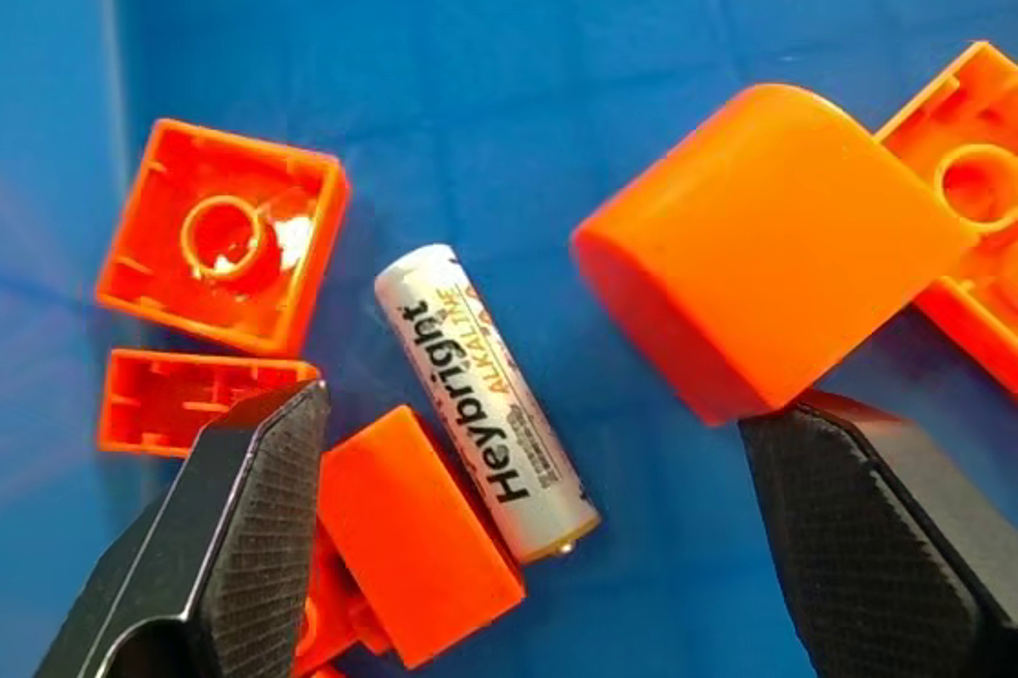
How wide do my fingers need to spread to hold the battery in mm? Roughly is fine.
=> approx. 14mm
Find the distance between the battery and the camera. I need it in mm. Roughly is fine.
=> approx. 110mm
